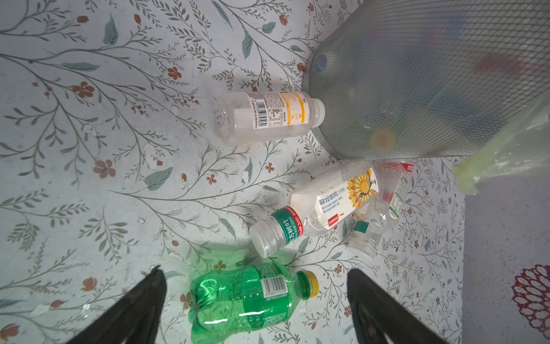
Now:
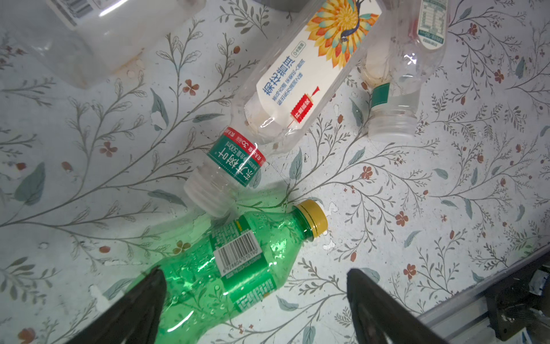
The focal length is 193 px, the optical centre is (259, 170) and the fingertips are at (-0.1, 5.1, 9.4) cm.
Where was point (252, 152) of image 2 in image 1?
[300, 229]
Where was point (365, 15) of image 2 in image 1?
[372, 189]
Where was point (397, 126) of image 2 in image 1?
[365, 249]
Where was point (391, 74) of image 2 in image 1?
[371, 219]
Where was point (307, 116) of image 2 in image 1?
[333, 225]
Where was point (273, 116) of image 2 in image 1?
[318, 217]
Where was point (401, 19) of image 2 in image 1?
[383, 195]
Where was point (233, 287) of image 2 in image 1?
[268, 308]
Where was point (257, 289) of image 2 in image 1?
[277, 315]
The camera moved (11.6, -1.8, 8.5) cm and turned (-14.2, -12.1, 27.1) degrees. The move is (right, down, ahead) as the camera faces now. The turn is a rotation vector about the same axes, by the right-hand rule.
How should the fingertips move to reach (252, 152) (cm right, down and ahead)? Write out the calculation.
In image 1: (300, 229)
Lens distortion: small
Without the rotation = (300, 229) rotated by (14.2, 12.1, -27.1) degrees = (355, 148)
Parallax in x = 355 − 252 = 103 px
Pixels from centre = 355 − 259 = 96 px
Depth = (focal length × move right − pixels from centre × move ahead) / parallax = (193 × 11.6 − 96 × 8.5) / 103 = (2238.8 − 816) / 103 = 1422.8 / 103 = 13.8 cm
Right of the camera = (x − centre x) × depth / focal length = (252 − 259) × 13.8 / 193 = -0.5 cm
Down from the camera = (y − centre y) × depth / focal length = (152 − 170) × 13.8 / 193 = -1.3 cm
Offset = (right, down, depth) − fingertips = (-0.5, -1.3, 13.8) − (-0.1, 5.1, 9.4) = (-0.4, -6.4, 4.4) cm
Between the fingers? no
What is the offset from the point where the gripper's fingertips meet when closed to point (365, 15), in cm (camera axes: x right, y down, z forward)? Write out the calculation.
In image 1: (372, 189)
Lens distortion: small
Without the rotation = (372, 189) rotated by (14.2, 12.1, -27.1) degrees = (424, 65)
Parallax in x = 424 − 365 = 59 px
Pixels from centre = 424 − 259 = 165 px
Depth = (focal length × move right − pixels from centre × move ahead) / parallax = (193 × 11.6 − 165 × 8.5) / 59 = (2238.8 − 1402.5) / 59 = 836.3 / 59 = 14.2 cm
Right of the camera ≈ 7.9 cm
Down from the camera ≈ -10.7 cm
Offset = (right, down, depth) − fingertips = (7.9, -10.7, 14.2) − (-0.1, 5.1, 9.4) = (8.0, -15.8, 4.8) cm
Between the fingers? no
